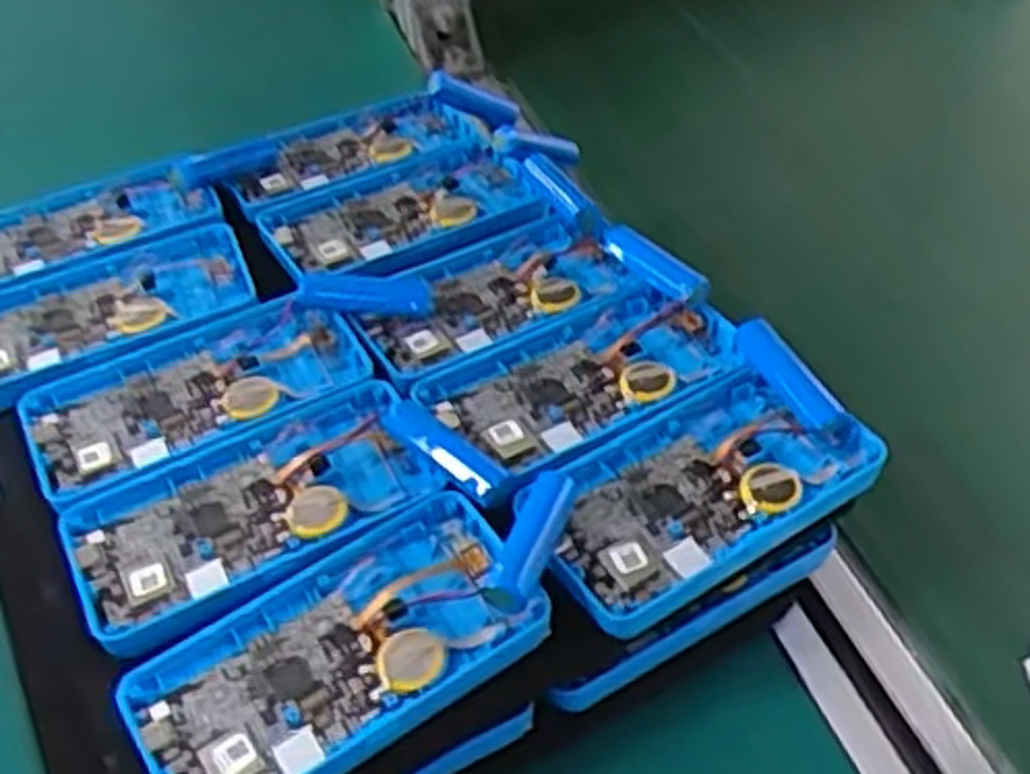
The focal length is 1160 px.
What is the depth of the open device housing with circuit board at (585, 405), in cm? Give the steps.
Endpoints: (432, 459), (709, 304)
Actual size ≈ 12.0 cm
Apparent size = √((709 − 432)² + (459 − 304)²) = 317 px
Depth = focal length × actual size / apparent size = 1160 × 12.0 / 317 = 43.9 cm
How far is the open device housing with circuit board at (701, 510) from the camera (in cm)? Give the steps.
Endpoints: (571, 595), (827, 389)
Actual size ≈ 11.4 cm
Apparent size = √((827 − 571)² + (595 − 389)²) = 329 px
Depth = focal length × actual size / apparent size = 1160 × 11.4 / 329 = 40.2 cm
